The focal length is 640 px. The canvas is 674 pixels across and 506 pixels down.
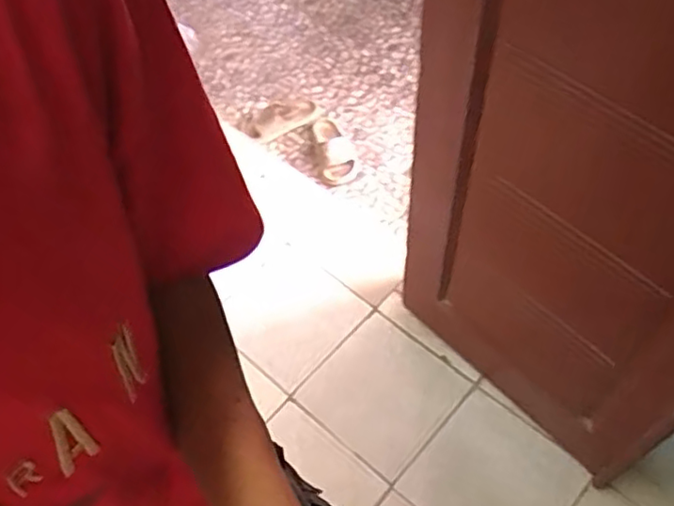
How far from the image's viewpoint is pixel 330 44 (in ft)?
7.017

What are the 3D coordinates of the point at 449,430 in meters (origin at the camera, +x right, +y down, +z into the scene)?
(0.264, 0.415, 1.503)

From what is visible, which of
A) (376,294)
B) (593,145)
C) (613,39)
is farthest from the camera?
(376,294)

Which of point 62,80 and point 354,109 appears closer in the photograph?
point 62,80

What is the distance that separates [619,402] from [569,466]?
0.371 metres

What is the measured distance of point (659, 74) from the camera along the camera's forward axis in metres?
0.667

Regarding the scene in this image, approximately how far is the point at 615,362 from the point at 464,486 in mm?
609

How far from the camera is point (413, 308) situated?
60.33 inches

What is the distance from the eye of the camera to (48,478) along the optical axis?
0.267m

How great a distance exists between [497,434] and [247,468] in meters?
1.214

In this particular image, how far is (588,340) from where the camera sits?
3.309 feet

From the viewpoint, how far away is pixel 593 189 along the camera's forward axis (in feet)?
2.728

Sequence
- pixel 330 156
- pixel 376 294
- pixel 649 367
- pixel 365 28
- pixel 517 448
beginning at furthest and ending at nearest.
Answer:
pixel 365 28, pixel 330 156, pixel 376 294, pixel 517 448, pixel 649 367

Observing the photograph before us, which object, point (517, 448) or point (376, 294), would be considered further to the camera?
point (376, 294)

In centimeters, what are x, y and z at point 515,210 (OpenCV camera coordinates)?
(26.6, -6.4, 95.6)

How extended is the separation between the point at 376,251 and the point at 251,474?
134.6cm

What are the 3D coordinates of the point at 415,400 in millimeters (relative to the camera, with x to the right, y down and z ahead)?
(173, 326, 1421)

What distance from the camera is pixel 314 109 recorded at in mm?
1983

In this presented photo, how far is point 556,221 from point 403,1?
156.9 cm

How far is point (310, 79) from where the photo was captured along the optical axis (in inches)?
81.41

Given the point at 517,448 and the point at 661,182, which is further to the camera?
the point at 517,448

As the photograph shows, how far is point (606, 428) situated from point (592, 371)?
169 mm

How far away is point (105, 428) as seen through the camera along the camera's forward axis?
286 millimetres
